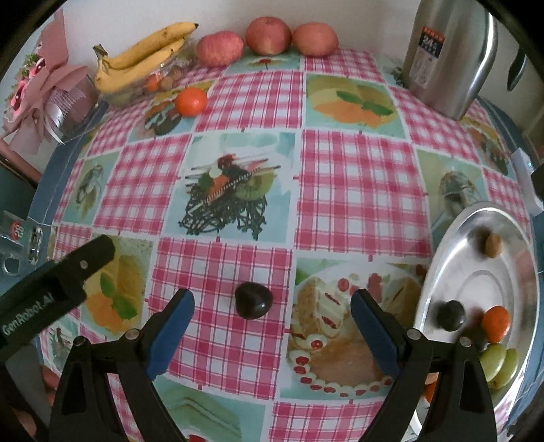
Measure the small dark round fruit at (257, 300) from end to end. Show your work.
Actual size ≈ 2.6 cm
Edges: (235, 300), (272, 300)
Apparent size = 272 − 235 = 37 px
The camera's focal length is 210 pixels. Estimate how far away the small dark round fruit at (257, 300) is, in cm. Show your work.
Depth = focal length × actual size ÷ apparent size = 210 × 2.6 ÷ 37 = 14.8 cm
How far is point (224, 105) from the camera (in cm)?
21.8
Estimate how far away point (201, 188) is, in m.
0.187
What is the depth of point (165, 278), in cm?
16.6
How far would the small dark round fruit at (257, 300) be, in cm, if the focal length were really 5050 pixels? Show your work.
Depth = focal length × actual size ÷ apparent size = 5050 × 2.6 ÷ 37 = 354.9 cm
